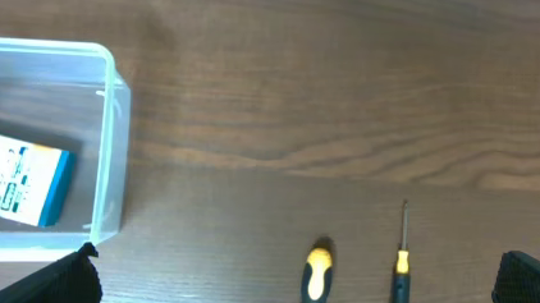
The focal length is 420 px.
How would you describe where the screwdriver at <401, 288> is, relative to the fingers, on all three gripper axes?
111 millimetres right, then 256 millimetres down, then 256 millimetres forward
